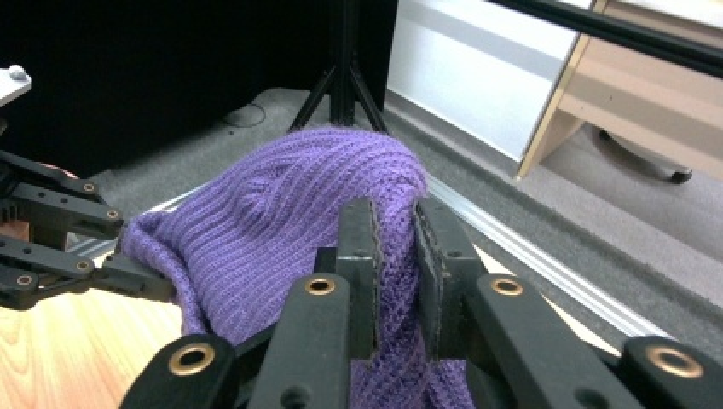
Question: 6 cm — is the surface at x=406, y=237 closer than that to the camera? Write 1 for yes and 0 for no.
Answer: 0

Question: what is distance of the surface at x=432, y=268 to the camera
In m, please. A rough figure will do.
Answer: approximately 0.08 m

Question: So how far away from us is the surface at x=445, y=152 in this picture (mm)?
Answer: approximately 1575 mm

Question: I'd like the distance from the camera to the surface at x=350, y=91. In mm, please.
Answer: approximately 1521 mm

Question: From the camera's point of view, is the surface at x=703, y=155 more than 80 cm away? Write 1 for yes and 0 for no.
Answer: 1

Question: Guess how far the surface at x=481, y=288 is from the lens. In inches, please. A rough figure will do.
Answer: approximately 3 in

